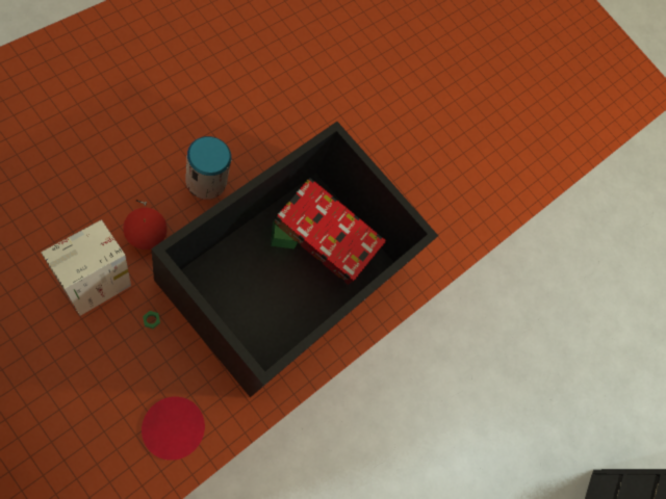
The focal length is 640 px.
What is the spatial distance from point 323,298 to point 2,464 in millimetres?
567

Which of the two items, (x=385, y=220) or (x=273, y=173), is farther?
(x=385, y=220)

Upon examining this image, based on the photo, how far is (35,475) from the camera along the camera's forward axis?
3.179 ft

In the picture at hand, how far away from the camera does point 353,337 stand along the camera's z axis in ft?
3.790

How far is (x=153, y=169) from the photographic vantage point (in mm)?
1168

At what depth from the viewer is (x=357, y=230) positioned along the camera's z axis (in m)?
1.093

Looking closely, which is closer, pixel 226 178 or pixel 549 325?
pixel 226 178

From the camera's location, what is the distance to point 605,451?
201.7 centimetres

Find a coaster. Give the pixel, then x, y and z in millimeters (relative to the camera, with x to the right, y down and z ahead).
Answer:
(173, 428), at (-256, 288, 1032)

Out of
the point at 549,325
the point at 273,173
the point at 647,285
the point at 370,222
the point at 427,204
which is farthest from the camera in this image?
the point at 647,285

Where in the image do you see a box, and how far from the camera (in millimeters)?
[88,266], 917 millimeters

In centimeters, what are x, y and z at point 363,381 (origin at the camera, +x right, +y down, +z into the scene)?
(9.1, 39.1, 190.8)

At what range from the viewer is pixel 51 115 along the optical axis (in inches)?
45.48

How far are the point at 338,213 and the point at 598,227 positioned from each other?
151.8cm

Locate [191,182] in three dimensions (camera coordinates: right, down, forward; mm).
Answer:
(-247, -117, 1124)

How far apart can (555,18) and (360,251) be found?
851 millimetres

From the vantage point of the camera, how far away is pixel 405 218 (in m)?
1.090

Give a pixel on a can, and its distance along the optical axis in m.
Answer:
[207,166], 1.075 m

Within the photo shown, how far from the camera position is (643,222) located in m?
2.341

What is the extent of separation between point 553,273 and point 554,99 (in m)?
0.885
